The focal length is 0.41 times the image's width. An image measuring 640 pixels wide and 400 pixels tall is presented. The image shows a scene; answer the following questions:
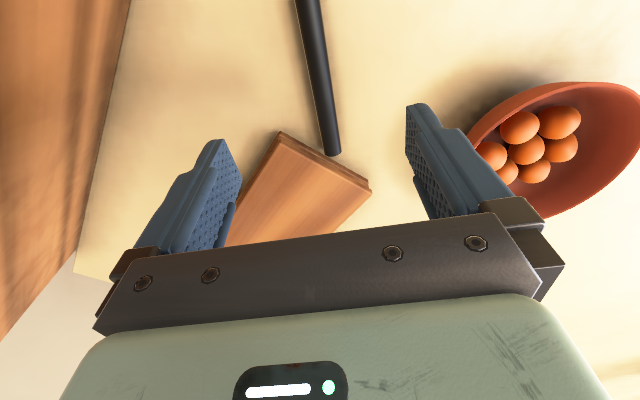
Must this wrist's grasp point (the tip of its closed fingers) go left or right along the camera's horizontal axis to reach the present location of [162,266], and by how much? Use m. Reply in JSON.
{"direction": "left", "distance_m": 0.039}

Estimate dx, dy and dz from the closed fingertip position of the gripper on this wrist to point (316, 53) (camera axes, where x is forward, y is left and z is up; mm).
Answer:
(35, 1, 69)

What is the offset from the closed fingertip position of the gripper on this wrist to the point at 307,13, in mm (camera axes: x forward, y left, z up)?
(20, 6, 85)

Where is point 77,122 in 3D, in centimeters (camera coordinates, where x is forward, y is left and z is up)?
(19.3, 17.0, 5.4)

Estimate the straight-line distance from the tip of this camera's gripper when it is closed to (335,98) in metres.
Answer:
0.09

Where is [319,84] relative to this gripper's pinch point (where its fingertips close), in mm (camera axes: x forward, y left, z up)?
(48, -1, 53)

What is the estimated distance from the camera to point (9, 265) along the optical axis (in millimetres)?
203

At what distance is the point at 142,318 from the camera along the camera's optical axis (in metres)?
0.06

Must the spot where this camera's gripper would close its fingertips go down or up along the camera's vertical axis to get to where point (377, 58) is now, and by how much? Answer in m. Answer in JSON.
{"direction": "up", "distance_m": 0.074}

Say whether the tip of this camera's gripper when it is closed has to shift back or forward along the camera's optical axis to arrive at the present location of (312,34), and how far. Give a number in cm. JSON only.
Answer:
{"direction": "forward", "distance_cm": 2.7}

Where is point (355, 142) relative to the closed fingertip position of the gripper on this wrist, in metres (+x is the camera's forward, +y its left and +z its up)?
(0.098, -0.034, 0.022)

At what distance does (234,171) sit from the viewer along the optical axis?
154 mm

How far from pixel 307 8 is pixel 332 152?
104 millimetres

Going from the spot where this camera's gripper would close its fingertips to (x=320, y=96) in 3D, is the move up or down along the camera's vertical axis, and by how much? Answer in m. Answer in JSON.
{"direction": "up", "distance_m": 0.047}

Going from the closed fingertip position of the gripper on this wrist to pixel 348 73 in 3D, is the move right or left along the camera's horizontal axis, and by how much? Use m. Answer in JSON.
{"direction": "right", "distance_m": 0.023}

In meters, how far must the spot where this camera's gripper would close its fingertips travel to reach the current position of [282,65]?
0.09

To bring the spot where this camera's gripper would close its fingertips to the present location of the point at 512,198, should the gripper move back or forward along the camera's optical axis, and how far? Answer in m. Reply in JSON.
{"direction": "back", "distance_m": 0.073}

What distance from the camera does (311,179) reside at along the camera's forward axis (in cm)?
24.5
